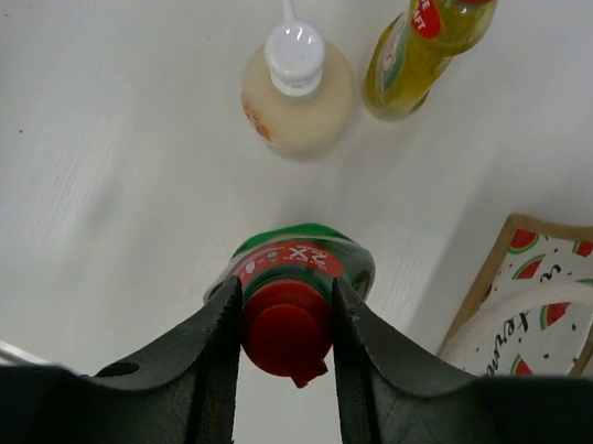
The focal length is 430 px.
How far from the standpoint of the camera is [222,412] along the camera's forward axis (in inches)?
3.95

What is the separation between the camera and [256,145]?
397 millimetres

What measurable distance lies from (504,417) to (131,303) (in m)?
0.413

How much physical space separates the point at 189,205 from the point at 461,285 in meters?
0.264

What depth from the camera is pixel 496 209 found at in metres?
0.396

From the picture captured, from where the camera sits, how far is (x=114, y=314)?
406 mm

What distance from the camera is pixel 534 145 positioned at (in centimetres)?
39.3

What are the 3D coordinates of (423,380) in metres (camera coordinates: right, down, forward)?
(0.020, 0.025, 0.067)

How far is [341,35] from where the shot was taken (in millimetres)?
391

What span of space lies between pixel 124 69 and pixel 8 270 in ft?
0.716

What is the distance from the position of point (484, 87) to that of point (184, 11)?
0.925ft

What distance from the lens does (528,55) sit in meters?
0.389

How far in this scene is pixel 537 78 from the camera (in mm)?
390

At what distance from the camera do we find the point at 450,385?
6.4 centimetres

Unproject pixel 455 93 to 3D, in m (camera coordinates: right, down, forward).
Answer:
(0.145, -0.118, 0.392)

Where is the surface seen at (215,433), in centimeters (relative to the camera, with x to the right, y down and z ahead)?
(-1.8, 4.6, 9.3)

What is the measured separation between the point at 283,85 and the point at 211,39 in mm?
190

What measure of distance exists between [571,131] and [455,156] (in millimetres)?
109
